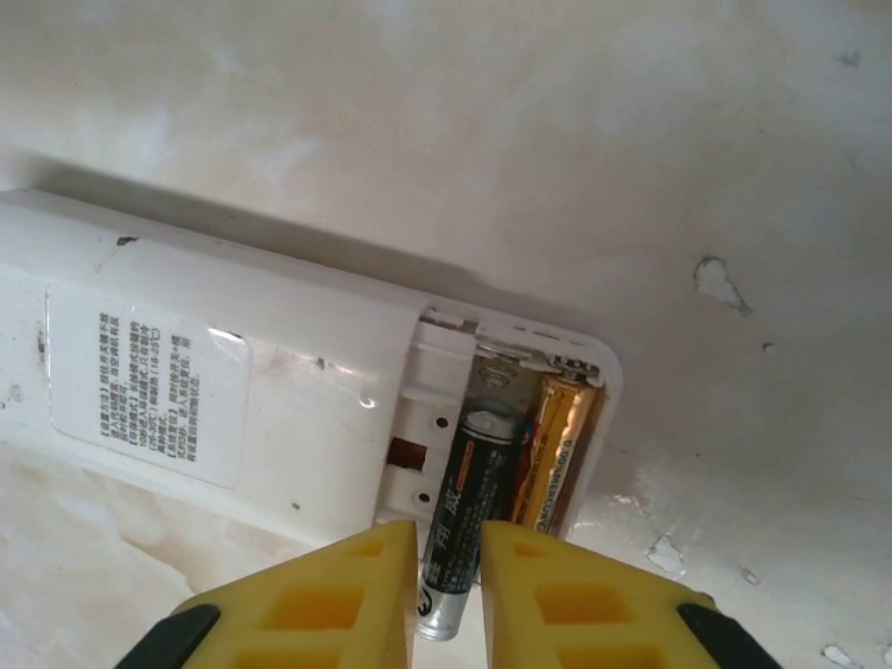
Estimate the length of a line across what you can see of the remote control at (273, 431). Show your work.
Physical size: about 5.2 cm
Endpoints: (250, 523), (317, 266)
Size in pixels = sqrt((317 - 250)^2 + (523 - 266)^2) = 266 px
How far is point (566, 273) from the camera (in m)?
0.10
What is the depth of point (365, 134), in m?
0.10
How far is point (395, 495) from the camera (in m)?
0.10
